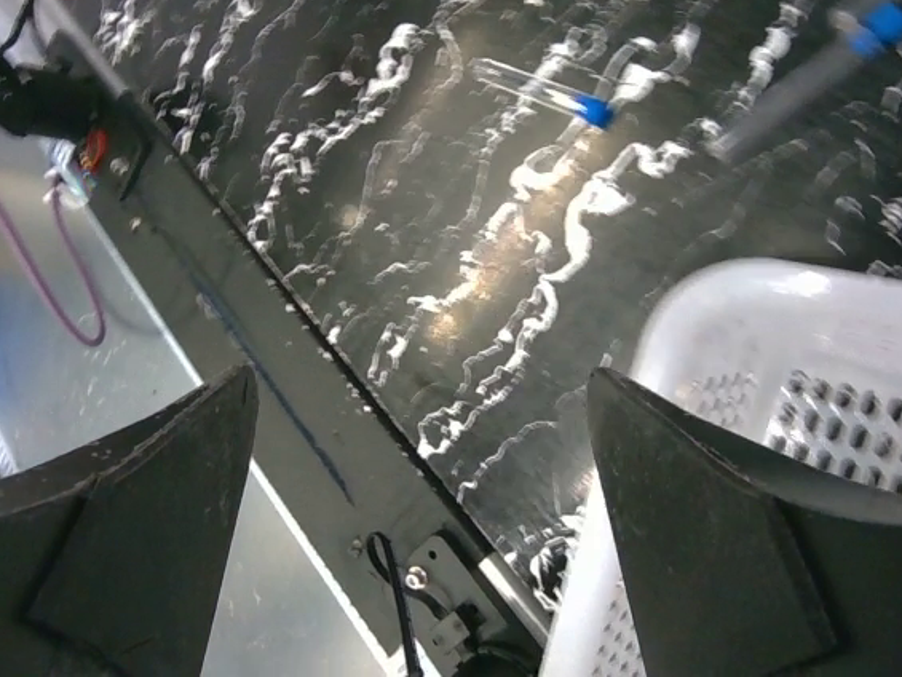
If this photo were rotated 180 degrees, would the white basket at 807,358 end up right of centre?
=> no
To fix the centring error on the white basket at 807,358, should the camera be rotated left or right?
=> right
